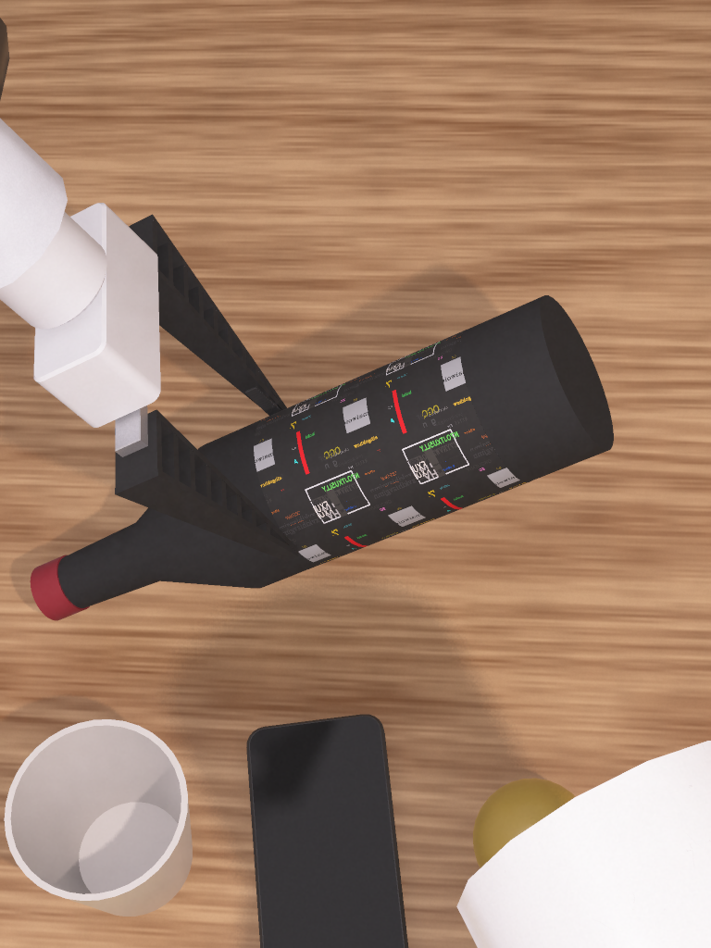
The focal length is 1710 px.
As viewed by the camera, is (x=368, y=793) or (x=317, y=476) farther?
(x=368, y=793)

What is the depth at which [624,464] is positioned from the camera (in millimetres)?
922

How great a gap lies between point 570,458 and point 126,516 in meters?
0.284

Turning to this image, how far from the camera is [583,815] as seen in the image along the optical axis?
0.451 m

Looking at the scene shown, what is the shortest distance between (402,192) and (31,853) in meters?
0.454

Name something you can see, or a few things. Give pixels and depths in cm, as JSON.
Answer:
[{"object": "bottle", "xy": [370, 459], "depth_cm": 77.2}]

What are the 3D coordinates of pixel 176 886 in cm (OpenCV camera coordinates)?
(-8.6, 19.8, 82.1)

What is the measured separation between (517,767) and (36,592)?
0.846 ft

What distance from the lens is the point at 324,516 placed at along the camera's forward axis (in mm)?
787

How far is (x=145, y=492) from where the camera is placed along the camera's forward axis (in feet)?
2.288

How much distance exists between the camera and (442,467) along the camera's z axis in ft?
2.510

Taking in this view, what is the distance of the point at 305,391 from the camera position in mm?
964

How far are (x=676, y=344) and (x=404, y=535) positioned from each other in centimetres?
19.0

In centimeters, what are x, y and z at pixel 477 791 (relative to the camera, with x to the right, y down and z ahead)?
(6.0, 15.7, 84.5)

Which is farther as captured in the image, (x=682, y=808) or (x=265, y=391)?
(x=265, y=391)

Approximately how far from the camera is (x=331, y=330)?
982mm

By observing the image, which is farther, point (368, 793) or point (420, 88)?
point (420, 88)

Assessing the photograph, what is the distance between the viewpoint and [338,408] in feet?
2.578
